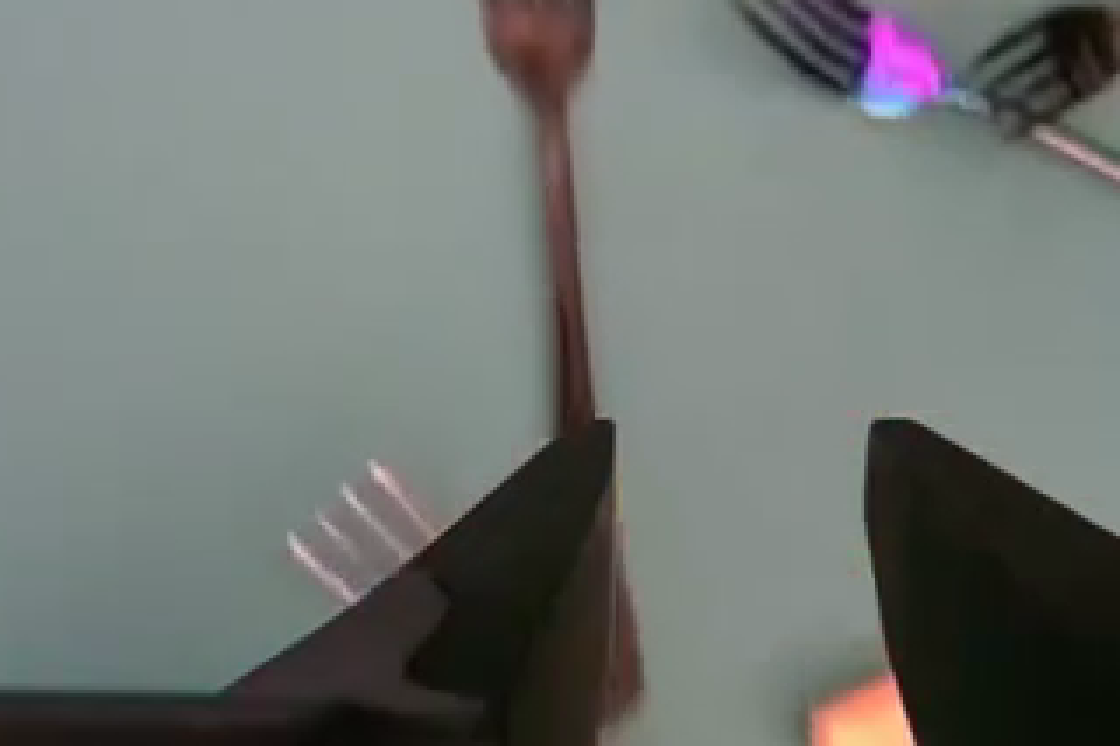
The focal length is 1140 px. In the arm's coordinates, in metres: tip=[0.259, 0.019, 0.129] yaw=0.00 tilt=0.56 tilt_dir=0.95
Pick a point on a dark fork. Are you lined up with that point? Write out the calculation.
Dark fork: pixel (537, 82)
Where the gripper would land: (455, 416)
Gap right in the picture ≈ 0.016 m
Gap up in the picture ≈ 0.073 m
Picture right, in the arm's axes = (cos(yaw), sin(yaw)) = (cos(0.00), sin(0.00)) = (1.000, 0.000)
Picture up, in the arm's axes = (-sin(yaw), cos(yaw)) = (0.000, 1.000)
Move = gap right * picture right + gap up * picture up = 0.016 * (1.000, 0.000) + 0.073 * (0.000, 1.000) = (0.016, 0.073) m
Target = tip + move = (0.259, 0.019) + (0.016, 0.073) = (0.275, 0.092) m
Distance to move = sqrt(0.016^2 + 0.073^2) = 0.075 m
Lined up (within 0.02 m)? 0.075 >= 0.02, so no
